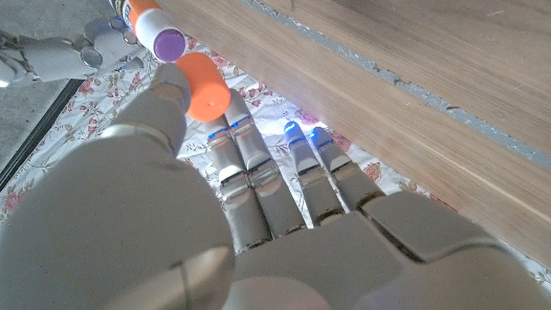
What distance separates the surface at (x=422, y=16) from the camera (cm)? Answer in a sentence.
The distance from the camera to the surface at (x=422, y=16) is 17.4cm.
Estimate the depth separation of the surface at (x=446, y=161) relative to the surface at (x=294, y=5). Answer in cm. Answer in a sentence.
With the surface at (x=294, y=5) set to zero depth, the surface at (x=446, y=161) sits at 4.7cm.
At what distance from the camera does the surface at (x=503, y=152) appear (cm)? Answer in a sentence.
The distance between the lens and the surface at (x=503, y=152) is 22.6cm.
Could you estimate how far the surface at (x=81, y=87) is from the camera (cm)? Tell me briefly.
The camera is separated from the surface at (x=81, y=87) by 76.4cm.
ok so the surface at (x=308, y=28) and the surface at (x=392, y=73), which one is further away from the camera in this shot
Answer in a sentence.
Of the surface at (x=308, y=28) and the surface at (x=392, y=73), the more distant from the viewpoint is the surface at (x=308, y=28).
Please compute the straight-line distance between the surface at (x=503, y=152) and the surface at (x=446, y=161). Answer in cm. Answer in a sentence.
The distance from the surface at (x=503, y=152) to the surface at (x=446, y=161) is 8.7cm.
